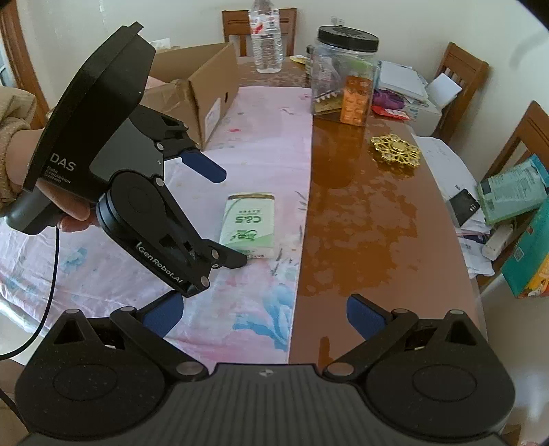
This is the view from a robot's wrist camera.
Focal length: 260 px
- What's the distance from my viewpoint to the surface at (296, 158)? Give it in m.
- around 0.307m
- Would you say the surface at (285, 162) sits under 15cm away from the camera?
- no
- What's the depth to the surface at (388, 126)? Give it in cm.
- around 36.8cm
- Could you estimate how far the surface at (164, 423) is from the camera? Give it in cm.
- around 3.6cm
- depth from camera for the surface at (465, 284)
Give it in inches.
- around 7.9in
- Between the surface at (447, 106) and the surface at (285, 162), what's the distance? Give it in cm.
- around 113.5cm
